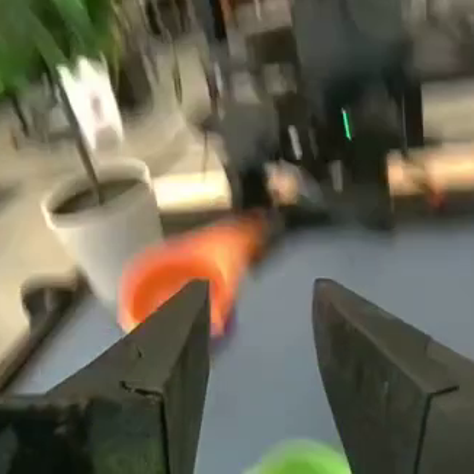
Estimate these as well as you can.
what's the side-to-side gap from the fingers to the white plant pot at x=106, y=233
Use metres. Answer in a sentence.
The side-to-side move that centers the gripper on the white plant pot at x=106, y=233 is 0.131 m left.
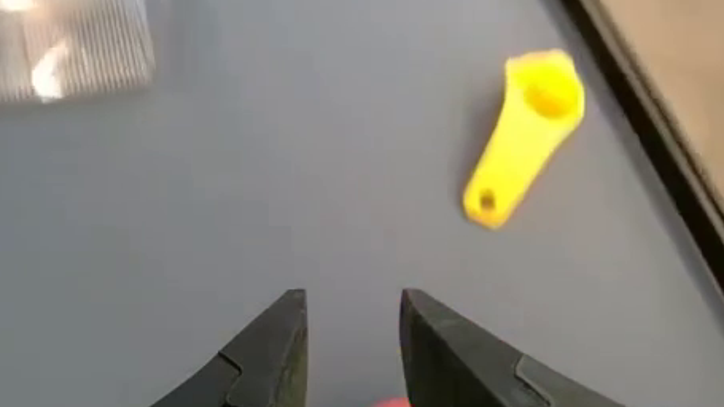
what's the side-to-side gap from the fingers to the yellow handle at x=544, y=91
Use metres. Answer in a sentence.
The side-to-side move that centers the gripper on the yellow handle at x=544, y=91 is 0.141 m right.
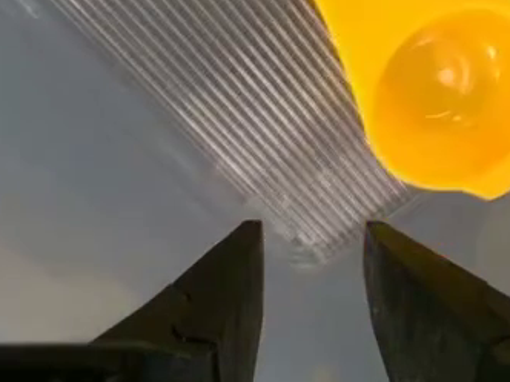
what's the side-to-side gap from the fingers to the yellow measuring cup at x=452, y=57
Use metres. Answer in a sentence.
The side-to-side move that centers the gripper on the yellow measuring cup at x=452, y=57 is 0.041 m right.
